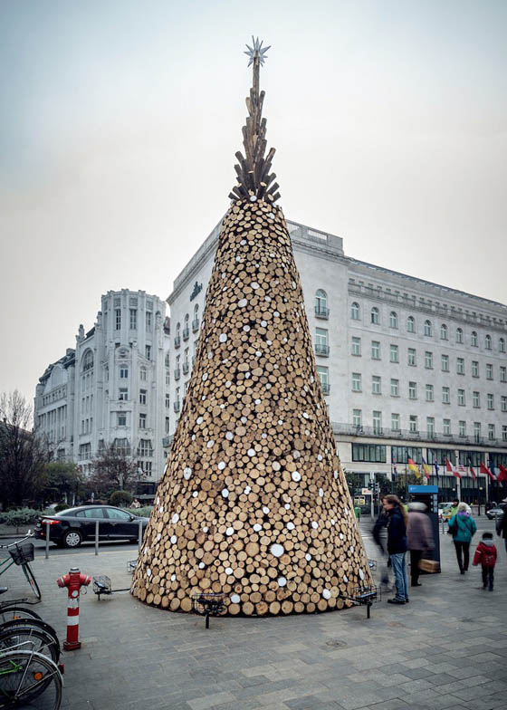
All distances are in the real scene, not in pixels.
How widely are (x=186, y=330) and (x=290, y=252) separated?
1767 inches

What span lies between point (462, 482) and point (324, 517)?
171 feet

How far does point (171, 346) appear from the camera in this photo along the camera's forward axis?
58.8 meters

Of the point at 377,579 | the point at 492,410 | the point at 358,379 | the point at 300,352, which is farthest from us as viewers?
the point at 492,410

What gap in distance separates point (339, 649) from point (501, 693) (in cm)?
173

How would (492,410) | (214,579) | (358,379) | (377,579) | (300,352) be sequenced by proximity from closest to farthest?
(214,579)
(300,352)
(377,579)
(358,379)
(492,410)

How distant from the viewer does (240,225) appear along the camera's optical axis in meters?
9.21

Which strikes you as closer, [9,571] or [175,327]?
[9,571]

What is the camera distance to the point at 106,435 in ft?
252

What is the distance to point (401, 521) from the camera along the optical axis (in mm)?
8711

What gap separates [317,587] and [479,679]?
2582mm

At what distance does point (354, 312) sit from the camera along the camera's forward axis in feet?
171

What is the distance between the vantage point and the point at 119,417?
3029 inches

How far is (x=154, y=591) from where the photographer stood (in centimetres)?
792

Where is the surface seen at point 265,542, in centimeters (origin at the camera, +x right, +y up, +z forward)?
(16, -247, 737)

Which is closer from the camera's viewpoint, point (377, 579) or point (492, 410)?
point (377, 579)

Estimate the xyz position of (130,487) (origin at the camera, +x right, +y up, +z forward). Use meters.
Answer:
(-11.99, -12.97, 54.72)

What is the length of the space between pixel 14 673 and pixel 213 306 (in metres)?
5.89

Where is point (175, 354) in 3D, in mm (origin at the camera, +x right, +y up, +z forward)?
(-8094, 47, 57844)

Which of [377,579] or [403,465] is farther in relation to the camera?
[403,465]

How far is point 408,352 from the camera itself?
182ft

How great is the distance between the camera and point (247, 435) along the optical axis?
795 cm

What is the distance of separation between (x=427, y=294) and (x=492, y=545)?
171ft
